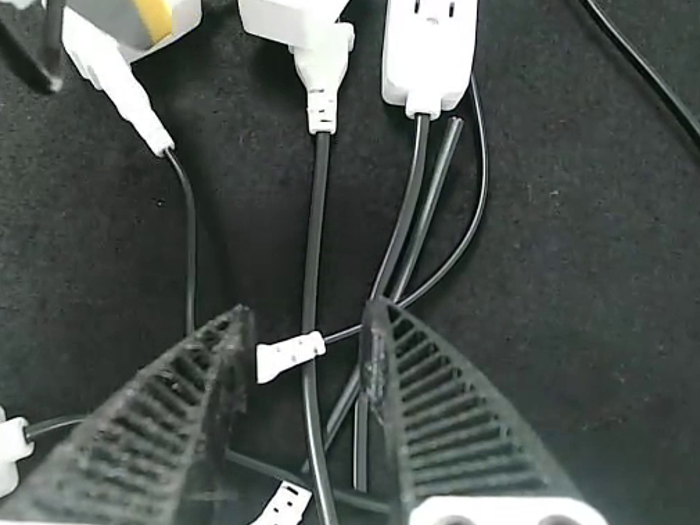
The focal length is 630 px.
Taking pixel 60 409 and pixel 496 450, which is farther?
pixel 60 409

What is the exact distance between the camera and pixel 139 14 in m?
0.146

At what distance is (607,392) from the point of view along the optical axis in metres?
0.211

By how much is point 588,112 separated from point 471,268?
7.4 cm

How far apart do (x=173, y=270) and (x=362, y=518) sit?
3.85 inches

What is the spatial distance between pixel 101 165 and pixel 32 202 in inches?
1.02

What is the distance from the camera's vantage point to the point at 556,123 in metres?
0.231

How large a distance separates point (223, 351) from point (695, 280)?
0.175 meters

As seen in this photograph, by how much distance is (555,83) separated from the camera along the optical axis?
234 millimetres

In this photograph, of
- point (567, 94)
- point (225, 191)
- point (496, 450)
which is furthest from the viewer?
point (567, 94)

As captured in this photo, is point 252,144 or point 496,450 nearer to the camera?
point 496,450

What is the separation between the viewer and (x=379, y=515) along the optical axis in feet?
0.640

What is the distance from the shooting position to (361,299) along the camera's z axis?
0.687 ft

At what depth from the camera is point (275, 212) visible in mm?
213

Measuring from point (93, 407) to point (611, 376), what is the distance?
6.52 inches

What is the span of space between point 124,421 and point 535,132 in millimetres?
181

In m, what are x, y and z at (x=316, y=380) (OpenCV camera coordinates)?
(-0.011, 0.038, 0.203)

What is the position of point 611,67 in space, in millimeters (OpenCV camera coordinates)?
(96, -72, 238)

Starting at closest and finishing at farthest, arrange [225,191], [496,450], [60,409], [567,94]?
[496,450], [60,409], [225,191], [567,94]

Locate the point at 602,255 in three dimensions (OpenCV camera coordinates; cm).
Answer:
(8.5, -0.2, 22.1)

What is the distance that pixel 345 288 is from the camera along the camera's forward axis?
210 millimetres

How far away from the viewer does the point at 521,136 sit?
0.228m

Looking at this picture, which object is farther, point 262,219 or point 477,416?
point 262,219
